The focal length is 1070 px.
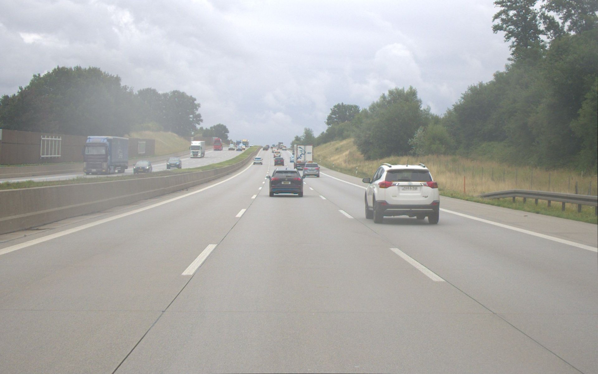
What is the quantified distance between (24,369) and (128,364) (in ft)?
2.58

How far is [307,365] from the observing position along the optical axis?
8339 mm

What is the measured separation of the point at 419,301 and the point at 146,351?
4438mm

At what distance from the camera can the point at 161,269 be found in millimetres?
15894

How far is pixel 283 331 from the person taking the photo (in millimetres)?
10068

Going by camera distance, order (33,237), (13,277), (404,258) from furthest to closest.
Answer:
(33,237) → (404,258) → (13,277)

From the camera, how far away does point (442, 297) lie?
42.0 ft

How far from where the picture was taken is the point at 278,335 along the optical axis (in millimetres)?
9770

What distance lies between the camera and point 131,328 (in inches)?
398

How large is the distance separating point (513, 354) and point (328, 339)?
1.69 metres

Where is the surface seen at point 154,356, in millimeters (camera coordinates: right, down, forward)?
(-1158, 1396, 8686)

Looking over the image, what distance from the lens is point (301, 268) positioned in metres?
16.3

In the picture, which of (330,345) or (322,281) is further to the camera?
(322,281)

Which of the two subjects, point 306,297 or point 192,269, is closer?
point 306,297

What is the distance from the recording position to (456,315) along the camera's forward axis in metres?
11.3

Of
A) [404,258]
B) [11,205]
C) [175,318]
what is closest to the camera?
[175,318]

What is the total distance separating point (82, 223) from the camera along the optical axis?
2723 centimetres

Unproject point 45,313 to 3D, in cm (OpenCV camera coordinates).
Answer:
(-258, 133, 1096)

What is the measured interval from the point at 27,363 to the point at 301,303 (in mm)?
4307

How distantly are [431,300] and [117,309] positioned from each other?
3.65 meters

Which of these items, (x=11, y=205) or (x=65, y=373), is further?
(x=11, y=205)

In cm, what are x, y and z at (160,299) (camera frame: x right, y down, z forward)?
(-157, 133, 1226)

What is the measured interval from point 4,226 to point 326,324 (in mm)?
14638
